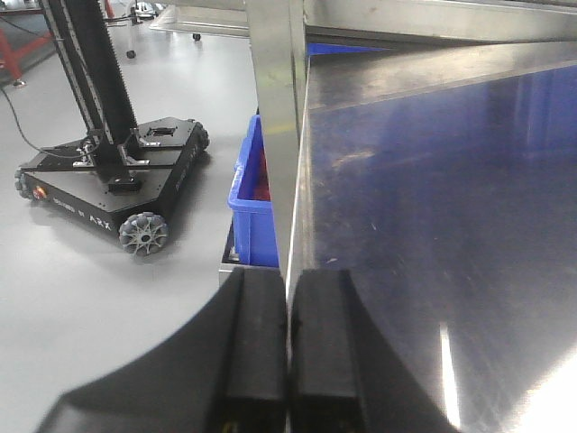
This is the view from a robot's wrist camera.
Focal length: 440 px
For this photo, is the spot at pixel (x=348, y=140) or the spot at pixel (x=491, y=228) closer to the camera?
The spot at pixel (x=491, y=228)
For this photo, is the spot at pixel (x=91, y=207) or the spot at pixel (x=132, y=396) closer to the camera?
The spot at pixel (x=132, y=396)
For this photo, is the spot at pixel (x=511, y=244) or the spot at pixel (x=89, y=312) closer to the camera?
The spot at pixel (x=511, y=244)
Report the depth value at the spot at pixel (x=407, y=40). [cm] No need to be exact.
Roughly 60 cm
Work out how far the spot at pixel (x=89, y=312) is from the spot at pixel (x=511, y=244). [cm] No need to be exact.
Roughly 117 cm
Estimate the true distance between the spot at pixel (x=491, y=228) and the spot at pixel (x=348, y=140). [cm] No need to be exact.
Roughly 16 cm
Please estimate how far the spot at pixel (x=407, y=40) lies from the spot at pixel (x=91, y=207). [cm] No need to be exact.
Roughly 130 cm
